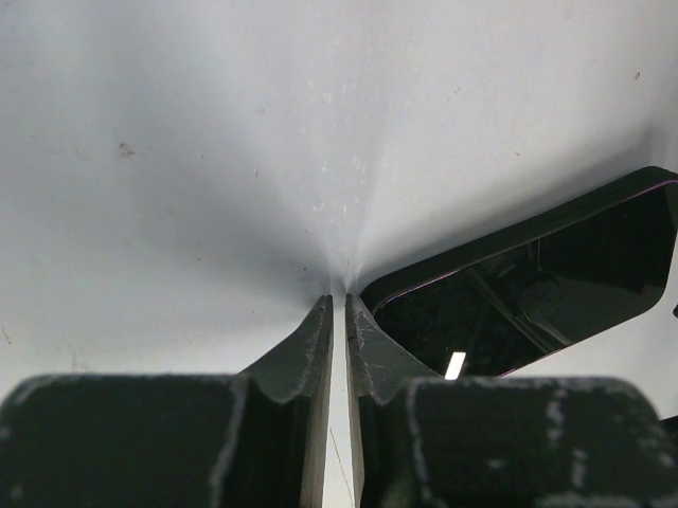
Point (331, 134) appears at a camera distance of 12.2 centimetres.
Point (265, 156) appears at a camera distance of 11.8 centimetres.
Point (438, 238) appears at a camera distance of 15.4 centimetres.
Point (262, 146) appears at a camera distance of 11.6 centimetres.
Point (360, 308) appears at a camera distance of 13.1 centimetres.
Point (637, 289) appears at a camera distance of 19.7 centimetres.
